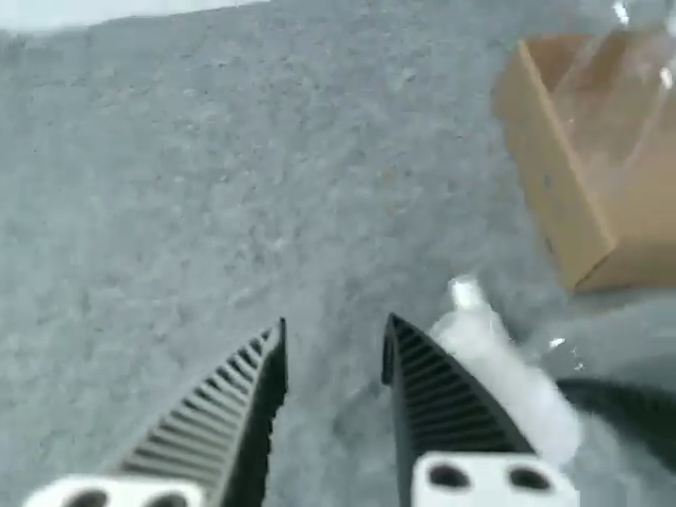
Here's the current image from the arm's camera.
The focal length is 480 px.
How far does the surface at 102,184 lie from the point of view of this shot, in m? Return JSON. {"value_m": 0.279}
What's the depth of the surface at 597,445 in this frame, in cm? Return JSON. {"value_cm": 21.2}
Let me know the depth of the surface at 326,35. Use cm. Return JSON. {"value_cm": 31.9}
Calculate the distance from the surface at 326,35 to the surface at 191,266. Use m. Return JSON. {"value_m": 0.180}
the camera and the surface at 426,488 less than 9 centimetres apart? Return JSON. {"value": true}
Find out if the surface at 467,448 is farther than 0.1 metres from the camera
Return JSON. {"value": false}
